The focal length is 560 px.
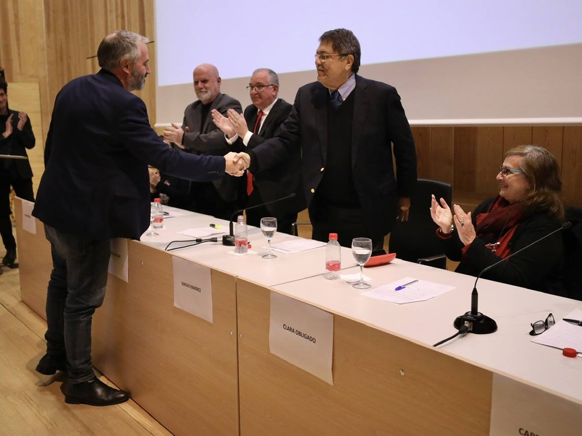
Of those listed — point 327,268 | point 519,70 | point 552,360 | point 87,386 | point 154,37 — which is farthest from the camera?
point 154,37

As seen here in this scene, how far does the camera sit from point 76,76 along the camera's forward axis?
7.11 meters

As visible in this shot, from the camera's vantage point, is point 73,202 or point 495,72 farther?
point 495,72

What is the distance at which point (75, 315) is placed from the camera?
2.39 meters

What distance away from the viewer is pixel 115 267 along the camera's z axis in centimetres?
253

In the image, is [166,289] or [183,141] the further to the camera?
[183,141]

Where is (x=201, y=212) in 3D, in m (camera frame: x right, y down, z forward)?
(-0.59, -0.04, 3.67)

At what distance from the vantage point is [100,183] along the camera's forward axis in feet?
7.24

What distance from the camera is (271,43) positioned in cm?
420

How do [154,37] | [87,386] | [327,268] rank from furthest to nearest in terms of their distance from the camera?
[154,37] > [87,386] > [327,268]

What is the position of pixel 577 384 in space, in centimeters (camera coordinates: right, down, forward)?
(58, 34, 114)

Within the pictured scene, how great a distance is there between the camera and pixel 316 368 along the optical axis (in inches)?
60.6

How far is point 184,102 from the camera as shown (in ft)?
17.7

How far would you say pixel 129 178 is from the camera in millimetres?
2264

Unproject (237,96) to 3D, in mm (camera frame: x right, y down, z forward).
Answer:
(-455, -1033, 4708)

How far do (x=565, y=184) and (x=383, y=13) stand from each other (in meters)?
1.55

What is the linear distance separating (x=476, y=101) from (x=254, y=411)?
2.19 m

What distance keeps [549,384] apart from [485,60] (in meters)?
2.31

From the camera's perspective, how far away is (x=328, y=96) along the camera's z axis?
2763 mm

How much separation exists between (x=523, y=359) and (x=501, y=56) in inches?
85.1

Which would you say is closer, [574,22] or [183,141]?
[574,22]

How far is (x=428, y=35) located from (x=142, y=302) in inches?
87.0

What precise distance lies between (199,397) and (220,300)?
1.38 feet
